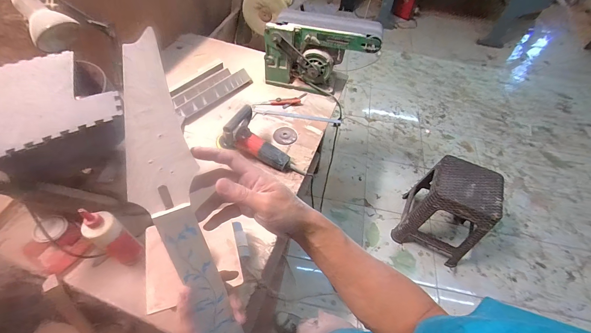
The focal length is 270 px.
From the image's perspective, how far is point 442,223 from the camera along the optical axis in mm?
1600

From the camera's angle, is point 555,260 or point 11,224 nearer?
point 11,224

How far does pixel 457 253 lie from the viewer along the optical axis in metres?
1.33

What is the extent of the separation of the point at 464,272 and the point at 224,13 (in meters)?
2.10

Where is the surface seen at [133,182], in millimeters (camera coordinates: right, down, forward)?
(-178, 17, 299)

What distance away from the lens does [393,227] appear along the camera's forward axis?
1.52m

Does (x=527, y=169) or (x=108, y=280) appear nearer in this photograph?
(x=108, y=280)

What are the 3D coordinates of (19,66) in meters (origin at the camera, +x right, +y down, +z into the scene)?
(-0.625, -0.226, 0.617)

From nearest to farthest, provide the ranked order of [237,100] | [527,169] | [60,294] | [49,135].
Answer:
[49,135] → [60,294] → [237,100] → [527,169]

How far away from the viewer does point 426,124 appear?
2.07m

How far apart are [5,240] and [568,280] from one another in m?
2.31

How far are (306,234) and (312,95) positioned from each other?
88.9cm

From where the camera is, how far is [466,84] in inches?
93.07

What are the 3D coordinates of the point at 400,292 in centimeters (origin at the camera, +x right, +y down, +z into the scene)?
(14.2, 17.0, 37.0)

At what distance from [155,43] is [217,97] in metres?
0.83

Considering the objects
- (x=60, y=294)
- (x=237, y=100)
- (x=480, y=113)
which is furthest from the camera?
(x=480, y=113)

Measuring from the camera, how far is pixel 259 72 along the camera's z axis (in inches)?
48.03

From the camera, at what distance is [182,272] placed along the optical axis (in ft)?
1.15

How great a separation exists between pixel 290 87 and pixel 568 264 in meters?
1.72

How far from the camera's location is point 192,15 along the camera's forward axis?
1.52 m

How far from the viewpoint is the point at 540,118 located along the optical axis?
2.05 meters

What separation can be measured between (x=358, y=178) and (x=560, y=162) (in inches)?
52.94

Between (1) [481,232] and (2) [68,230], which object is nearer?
(2) [68,230]
